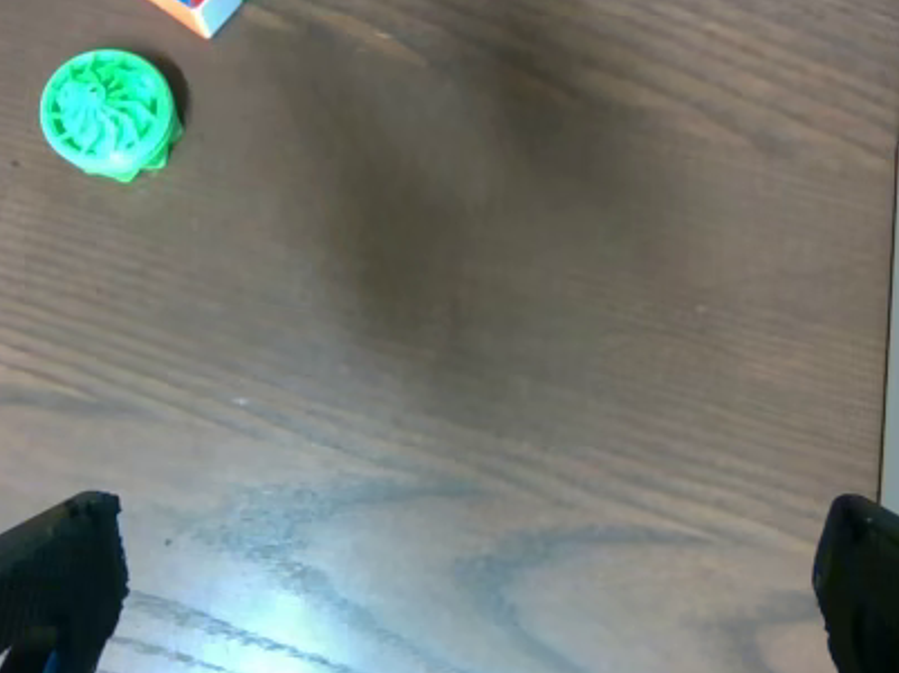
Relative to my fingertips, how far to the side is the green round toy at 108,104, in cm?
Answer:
left 14.3
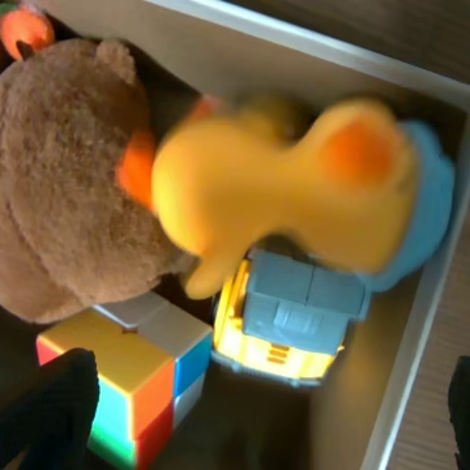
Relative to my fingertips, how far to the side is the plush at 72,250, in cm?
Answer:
left 6.7
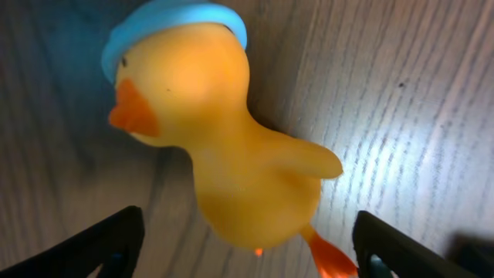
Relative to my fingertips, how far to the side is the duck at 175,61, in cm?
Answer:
left 2.1
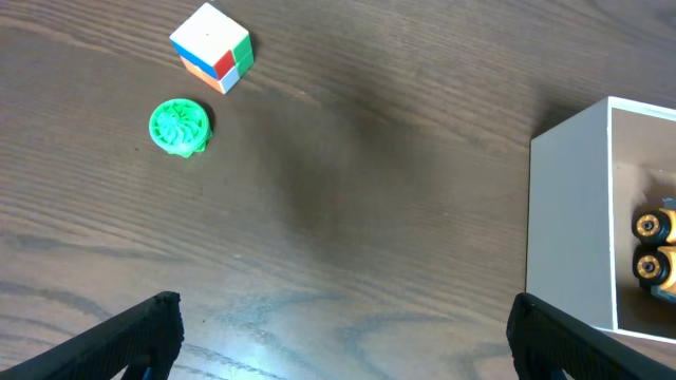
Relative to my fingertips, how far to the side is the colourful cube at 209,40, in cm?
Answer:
left 11.7
